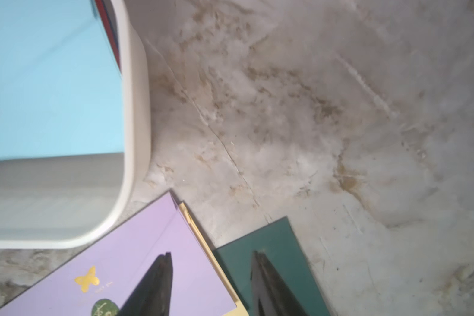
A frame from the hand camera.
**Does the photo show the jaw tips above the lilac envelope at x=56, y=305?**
Yes.

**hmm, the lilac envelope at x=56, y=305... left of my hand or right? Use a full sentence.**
Aligning the TCP with the lilac envelope at x=56, y=305 requires a shift to the left.

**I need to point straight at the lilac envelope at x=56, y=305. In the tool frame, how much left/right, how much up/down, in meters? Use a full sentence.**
The in-plane displacement from the gripper axis to the lilac envelope at x=56, y=305 amounts to 0.154 meters to the left and 0.131 meters down.

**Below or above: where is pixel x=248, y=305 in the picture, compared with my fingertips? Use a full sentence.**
In the picture, pixel x=248, y=305 is below the fingertips.

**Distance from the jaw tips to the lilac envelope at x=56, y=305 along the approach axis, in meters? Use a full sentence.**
Along the tool axis, the lilac envelope at x=56, y=305 sits beyond the tool tip by 0.050 meters.

